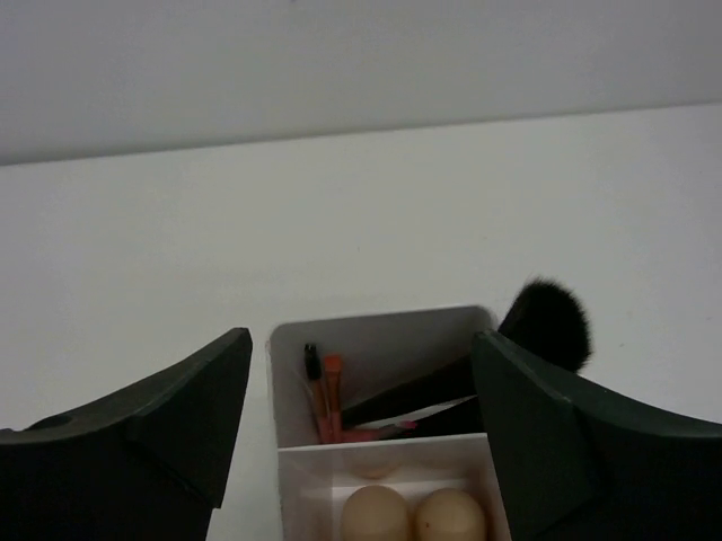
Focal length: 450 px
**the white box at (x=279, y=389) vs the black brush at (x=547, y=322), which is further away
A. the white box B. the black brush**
A

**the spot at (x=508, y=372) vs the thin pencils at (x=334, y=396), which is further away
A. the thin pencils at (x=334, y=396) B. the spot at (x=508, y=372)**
A

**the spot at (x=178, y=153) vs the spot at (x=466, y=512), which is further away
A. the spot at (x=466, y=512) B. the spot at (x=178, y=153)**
B

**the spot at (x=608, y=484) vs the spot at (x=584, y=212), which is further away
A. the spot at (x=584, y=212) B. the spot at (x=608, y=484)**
A

